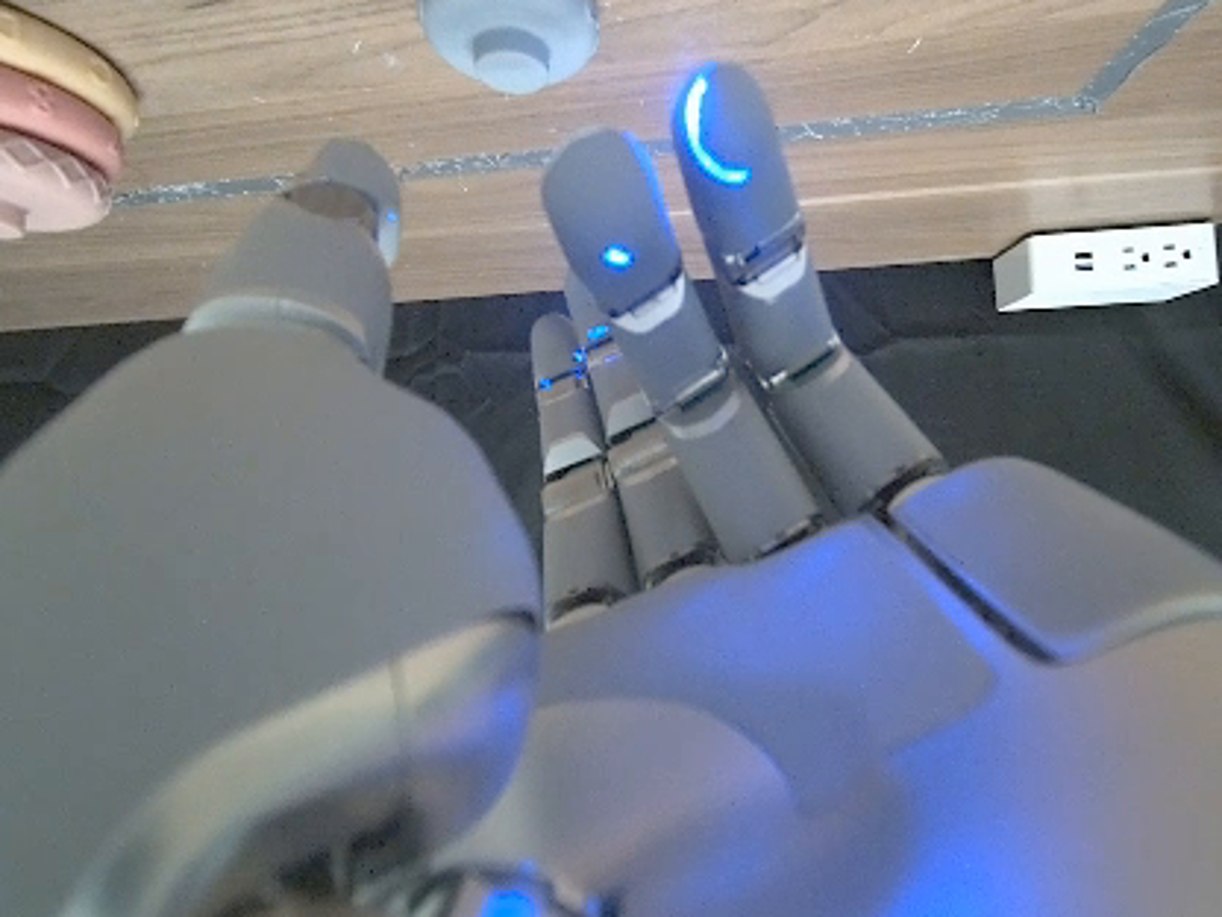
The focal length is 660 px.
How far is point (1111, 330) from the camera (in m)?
0.570
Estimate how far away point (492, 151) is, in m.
0.342
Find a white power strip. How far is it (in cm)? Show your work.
Position in the image: (1097, 257)
Edge pixels: (1103, 232), (1108, 305)
Size in the image = √((1108 - 1103)² + (305 - 232)²) = 73 px
Physical size ≈ 5.6 cm
Distance = focal length × physical size / size in the image = 660 × 5.6 / 73 = 50.6 cm
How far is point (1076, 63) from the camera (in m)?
0.290
